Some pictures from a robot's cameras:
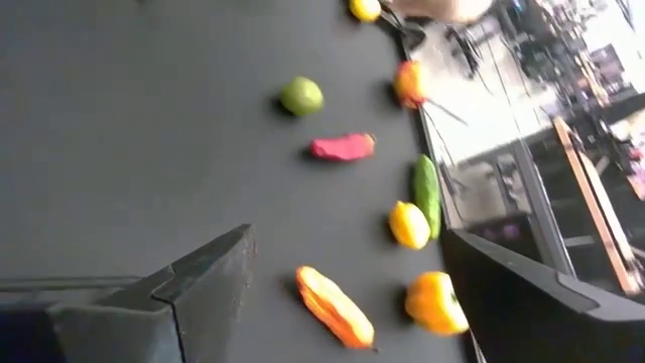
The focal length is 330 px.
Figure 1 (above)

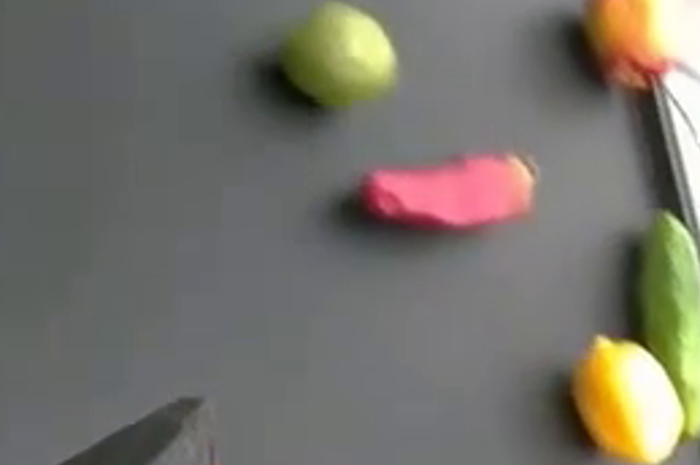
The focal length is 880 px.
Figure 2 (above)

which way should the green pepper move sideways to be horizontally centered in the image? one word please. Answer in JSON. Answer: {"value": "left"}
